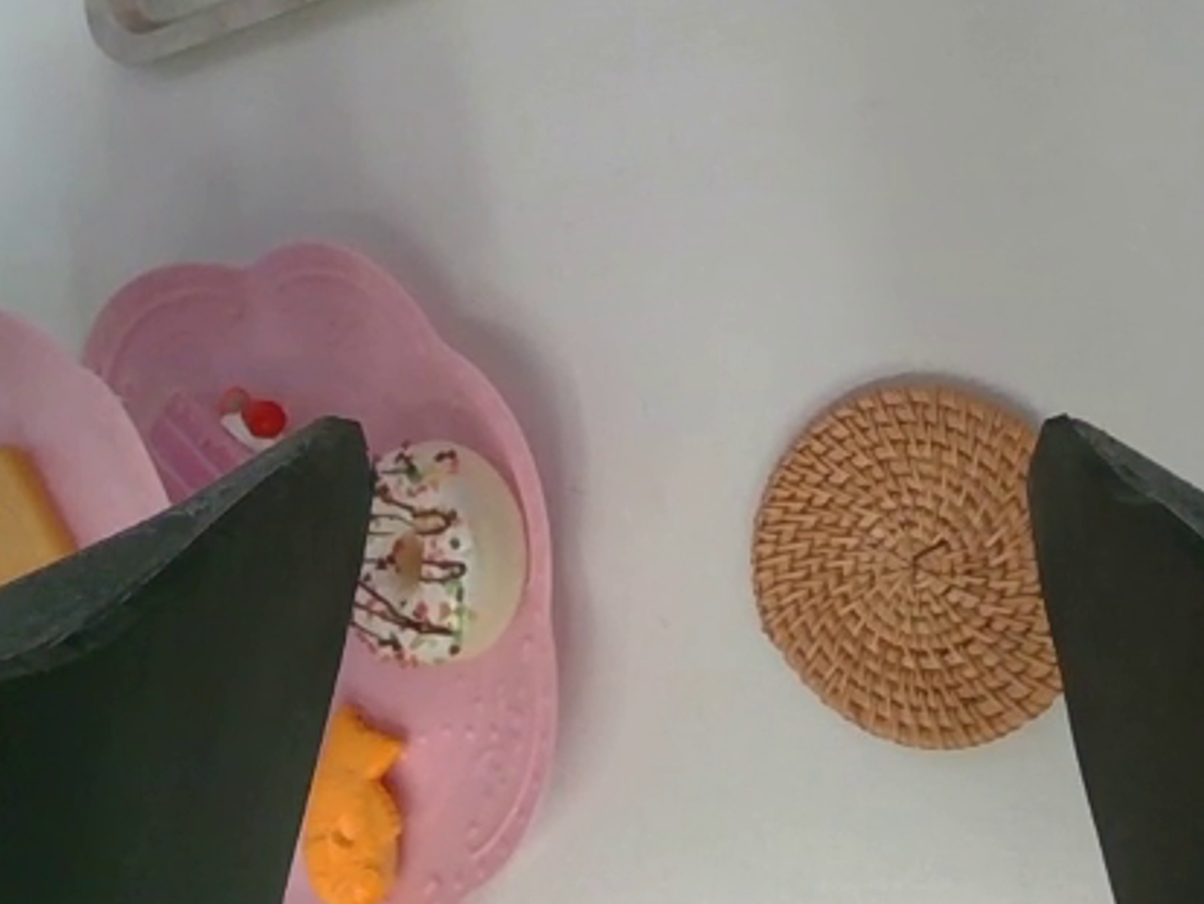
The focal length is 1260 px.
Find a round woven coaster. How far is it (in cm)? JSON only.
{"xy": [897, 556], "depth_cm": 34.9}
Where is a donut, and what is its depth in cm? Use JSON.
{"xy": [443, 559], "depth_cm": 37.2}
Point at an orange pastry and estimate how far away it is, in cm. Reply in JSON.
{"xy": [347, 821], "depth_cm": 40.7}
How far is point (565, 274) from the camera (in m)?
0.411
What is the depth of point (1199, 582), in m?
0.098
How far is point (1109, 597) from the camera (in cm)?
12.0
